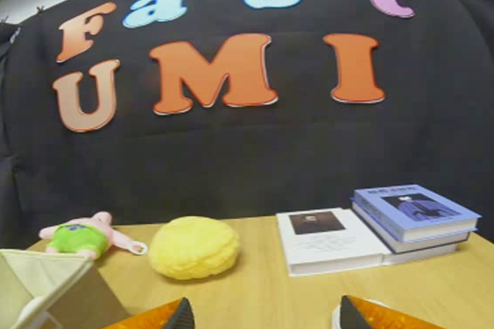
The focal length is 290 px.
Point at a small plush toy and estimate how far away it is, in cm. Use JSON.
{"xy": [83, 235], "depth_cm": 48.8}
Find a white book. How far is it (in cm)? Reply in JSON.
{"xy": [330, 242], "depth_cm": 51.5}
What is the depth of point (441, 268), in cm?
41.7
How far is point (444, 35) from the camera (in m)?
0.674
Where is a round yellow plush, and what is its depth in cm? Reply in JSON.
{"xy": [192, 251], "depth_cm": 42.5}
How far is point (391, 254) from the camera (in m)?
0.450
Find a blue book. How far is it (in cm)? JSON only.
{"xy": [411, 211], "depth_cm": 47.3}
